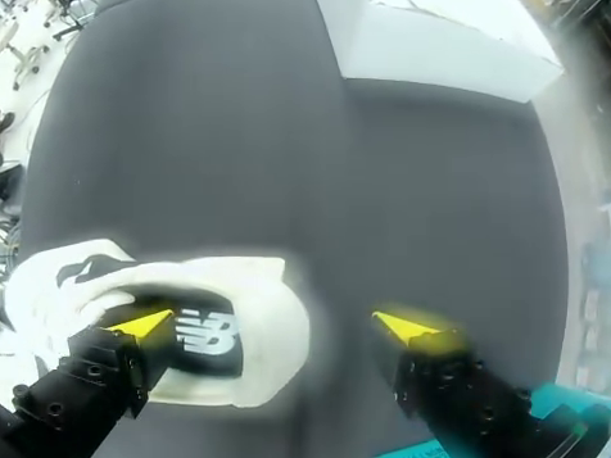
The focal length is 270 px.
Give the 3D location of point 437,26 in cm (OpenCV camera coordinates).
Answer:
(11.4, -16.2, 15.6)

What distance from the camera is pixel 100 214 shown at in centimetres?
20.0

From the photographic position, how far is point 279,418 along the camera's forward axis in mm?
191

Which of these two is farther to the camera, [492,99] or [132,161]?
[492,99]

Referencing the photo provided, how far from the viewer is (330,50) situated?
0.786 ft

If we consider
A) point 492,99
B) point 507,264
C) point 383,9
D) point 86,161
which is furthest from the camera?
point 492,99

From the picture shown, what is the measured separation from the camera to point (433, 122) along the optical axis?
237 millimetres

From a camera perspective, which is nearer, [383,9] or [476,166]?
[383,9]

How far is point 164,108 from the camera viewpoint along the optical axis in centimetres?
21.8

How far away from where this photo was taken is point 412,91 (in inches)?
9.46

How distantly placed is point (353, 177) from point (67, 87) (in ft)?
1.23

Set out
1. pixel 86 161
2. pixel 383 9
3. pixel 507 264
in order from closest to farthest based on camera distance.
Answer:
pixel 383 9 < pixel 86 161 < pixel 507 264

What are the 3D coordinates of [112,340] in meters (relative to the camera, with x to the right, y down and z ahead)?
(-0.057, 0.035, 0.061)

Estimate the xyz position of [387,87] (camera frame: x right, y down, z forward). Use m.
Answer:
(0.085, -0.140, 0.238)

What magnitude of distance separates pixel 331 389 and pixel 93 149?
1.059ft

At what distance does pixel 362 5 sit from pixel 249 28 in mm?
148

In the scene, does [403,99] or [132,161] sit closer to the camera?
[132,161]

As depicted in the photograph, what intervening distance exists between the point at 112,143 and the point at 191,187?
0.11m

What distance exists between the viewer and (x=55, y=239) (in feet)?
0.63

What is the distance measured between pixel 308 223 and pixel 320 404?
15.5 centimetres

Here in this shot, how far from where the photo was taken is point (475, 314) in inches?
8.49

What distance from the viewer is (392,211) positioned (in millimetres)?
221

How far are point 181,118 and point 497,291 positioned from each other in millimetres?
353
